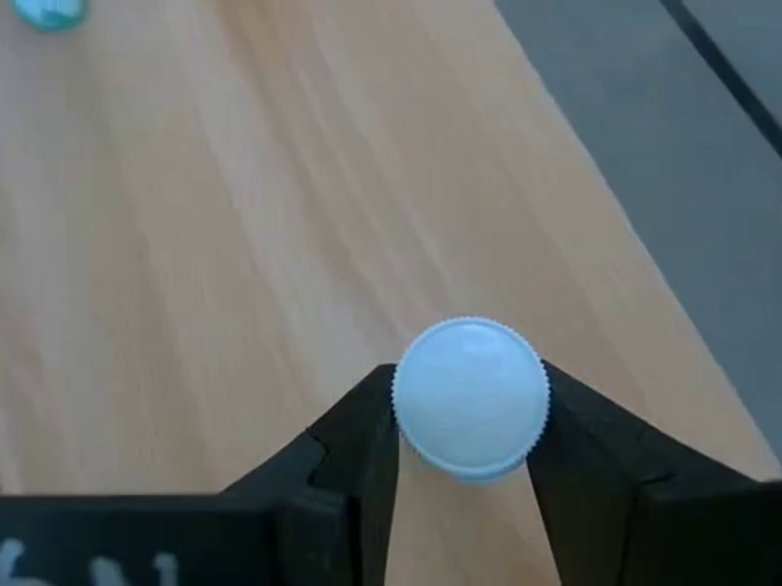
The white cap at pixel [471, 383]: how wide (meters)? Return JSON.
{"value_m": 0.025}
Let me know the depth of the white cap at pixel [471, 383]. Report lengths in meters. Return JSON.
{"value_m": 0.086}
